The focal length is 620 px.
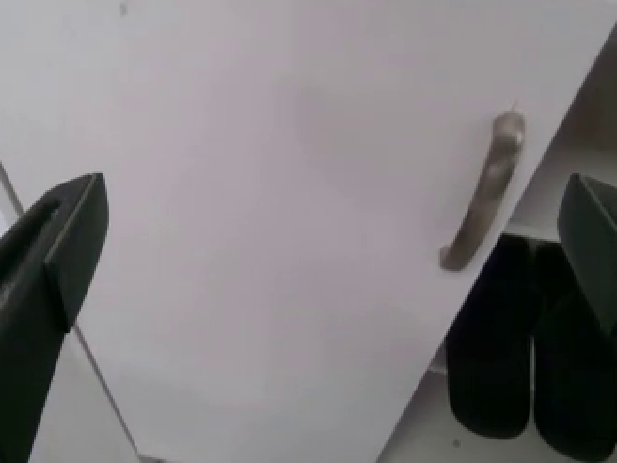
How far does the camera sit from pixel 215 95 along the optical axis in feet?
0.89

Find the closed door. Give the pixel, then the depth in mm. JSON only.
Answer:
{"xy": [262, 168], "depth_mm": 303}

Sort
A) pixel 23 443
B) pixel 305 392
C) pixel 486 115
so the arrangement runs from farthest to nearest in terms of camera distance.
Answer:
pixel 305 392, pixel 486 115, pixel 23 443

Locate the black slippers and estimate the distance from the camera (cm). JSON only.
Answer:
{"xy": [537, 358], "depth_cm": 63.3}

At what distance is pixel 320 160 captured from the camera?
294 mm

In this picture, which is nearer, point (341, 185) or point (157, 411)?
point (341, 185)

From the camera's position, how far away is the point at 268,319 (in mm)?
421

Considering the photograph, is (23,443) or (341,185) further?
(341,185)

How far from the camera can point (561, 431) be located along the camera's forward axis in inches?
22.95

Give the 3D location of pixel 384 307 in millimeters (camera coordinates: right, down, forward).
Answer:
(47, 47, 385)

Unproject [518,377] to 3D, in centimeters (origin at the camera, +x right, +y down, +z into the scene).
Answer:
(20.6, 14.3, 61.1)

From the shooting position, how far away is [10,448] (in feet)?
0.28

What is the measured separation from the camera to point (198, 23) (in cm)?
24.3

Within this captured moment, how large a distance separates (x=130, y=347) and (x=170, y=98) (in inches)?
11.08

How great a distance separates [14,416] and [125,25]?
0.20m

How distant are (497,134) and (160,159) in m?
0.16

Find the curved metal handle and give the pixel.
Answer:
(482, 191)

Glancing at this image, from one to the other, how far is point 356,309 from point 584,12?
0.23 m

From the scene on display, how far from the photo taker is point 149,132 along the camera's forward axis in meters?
0.29

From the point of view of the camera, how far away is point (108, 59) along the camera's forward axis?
26.3cm
